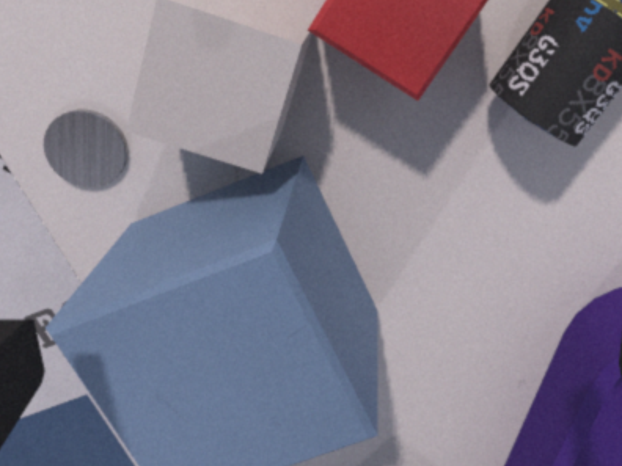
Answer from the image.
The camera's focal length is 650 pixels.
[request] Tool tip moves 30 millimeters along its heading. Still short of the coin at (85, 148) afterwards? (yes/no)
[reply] Yes
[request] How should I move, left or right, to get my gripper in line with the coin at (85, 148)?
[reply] Left
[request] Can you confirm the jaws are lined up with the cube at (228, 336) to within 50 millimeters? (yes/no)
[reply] Yes
